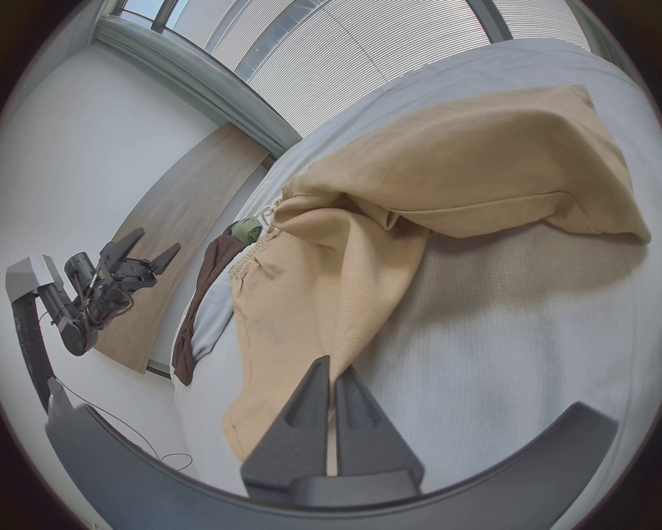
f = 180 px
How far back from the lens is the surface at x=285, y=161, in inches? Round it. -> Around 33 inches.
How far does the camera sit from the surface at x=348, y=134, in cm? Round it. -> Around 38 centimetres.
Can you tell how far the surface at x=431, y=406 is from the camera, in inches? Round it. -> Around 3 inches.
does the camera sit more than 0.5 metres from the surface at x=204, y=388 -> Nope.
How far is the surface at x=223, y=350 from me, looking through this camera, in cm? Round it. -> Around 26 centimetres.
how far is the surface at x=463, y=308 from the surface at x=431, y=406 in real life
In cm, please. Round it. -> Around 6 centimetres.
